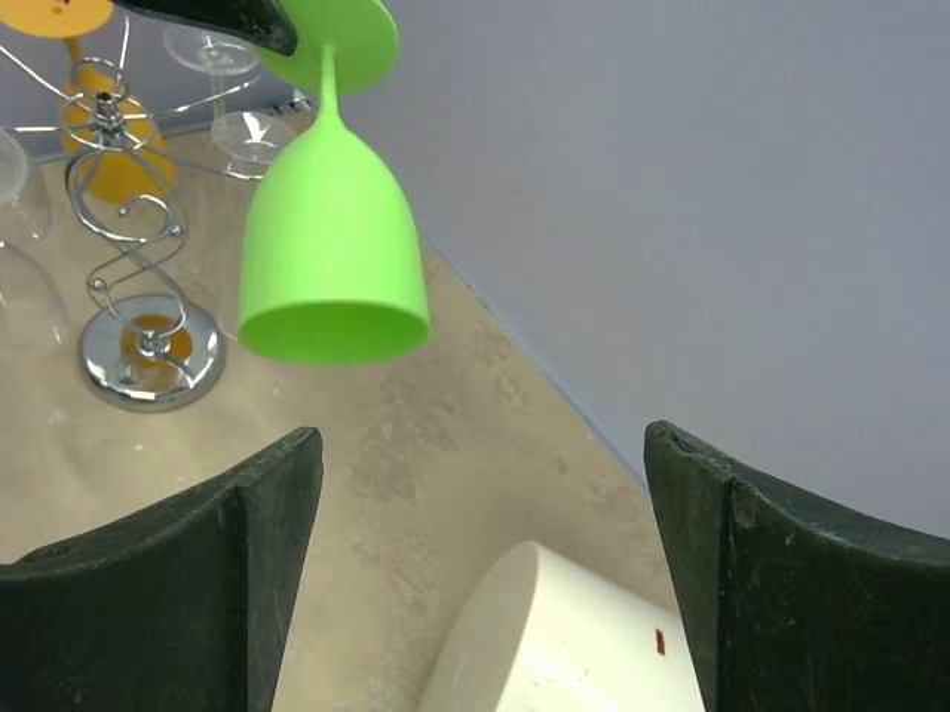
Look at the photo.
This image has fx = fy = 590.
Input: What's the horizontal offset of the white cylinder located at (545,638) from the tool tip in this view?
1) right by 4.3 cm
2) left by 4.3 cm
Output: 1
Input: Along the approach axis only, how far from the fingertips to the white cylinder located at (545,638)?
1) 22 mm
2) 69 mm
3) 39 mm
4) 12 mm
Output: 1
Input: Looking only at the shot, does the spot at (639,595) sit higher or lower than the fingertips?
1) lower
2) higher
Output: 1
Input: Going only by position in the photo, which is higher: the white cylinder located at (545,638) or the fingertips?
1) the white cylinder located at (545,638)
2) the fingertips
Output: 2
